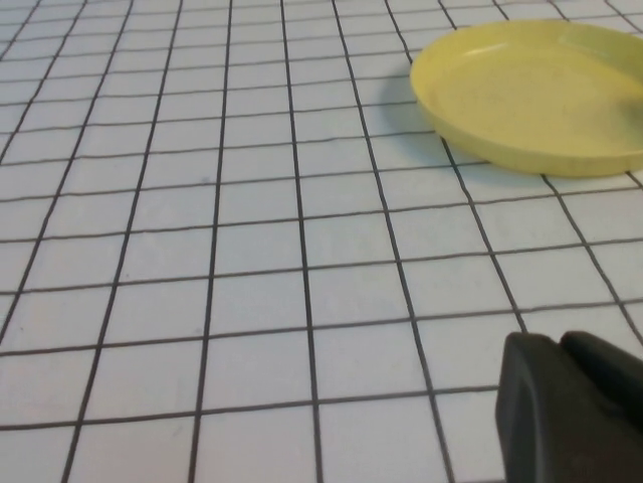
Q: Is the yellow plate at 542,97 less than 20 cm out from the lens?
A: no
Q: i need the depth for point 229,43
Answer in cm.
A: 52 cm
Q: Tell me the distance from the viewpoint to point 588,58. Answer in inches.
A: 18 in
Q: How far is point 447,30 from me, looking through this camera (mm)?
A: 511 mm
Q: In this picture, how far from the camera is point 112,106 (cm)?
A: 45 cm
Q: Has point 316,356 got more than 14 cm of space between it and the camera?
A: yes
